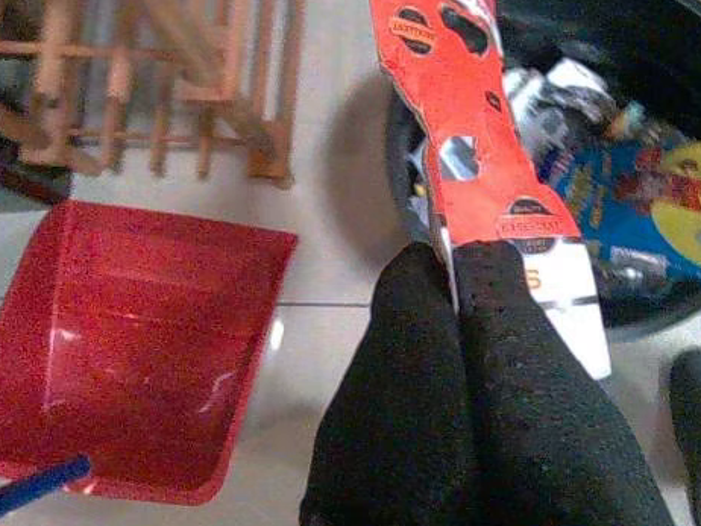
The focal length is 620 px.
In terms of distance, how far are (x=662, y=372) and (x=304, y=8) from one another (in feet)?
1.771

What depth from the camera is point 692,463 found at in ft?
1.951

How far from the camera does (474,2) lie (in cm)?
15.3

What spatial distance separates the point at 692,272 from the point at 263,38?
471 mm

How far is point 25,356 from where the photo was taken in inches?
24.86

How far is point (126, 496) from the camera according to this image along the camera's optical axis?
538 mm

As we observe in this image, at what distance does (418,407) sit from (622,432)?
0.068ft

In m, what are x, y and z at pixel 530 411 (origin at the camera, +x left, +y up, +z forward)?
(-0.018, -0.015, 0.060)

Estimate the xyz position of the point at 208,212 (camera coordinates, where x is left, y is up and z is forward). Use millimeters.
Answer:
(150, 53, 669)

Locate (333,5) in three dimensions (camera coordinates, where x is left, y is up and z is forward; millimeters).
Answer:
(19, 282, 669)

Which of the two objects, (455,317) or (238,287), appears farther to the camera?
(238,287)

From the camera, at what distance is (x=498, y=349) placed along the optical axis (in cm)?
6.7

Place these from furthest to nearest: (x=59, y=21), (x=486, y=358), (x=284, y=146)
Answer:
1. (x=284, y=146)
2. (x=59, y=21)
3. (x=486, y=358)

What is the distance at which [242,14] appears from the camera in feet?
1.382

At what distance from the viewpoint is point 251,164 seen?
60.7cm

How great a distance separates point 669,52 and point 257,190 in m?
0.413

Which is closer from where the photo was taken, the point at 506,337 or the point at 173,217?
the point at 506,337

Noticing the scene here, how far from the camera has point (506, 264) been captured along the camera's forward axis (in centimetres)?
8.6

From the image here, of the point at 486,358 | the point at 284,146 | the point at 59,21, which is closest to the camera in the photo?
the point at 486,358

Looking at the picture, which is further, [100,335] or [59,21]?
[100,335]

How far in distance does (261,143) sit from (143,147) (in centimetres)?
20.5

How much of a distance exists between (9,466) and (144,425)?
12.8 centimetres

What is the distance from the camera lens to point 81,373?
0.665 m
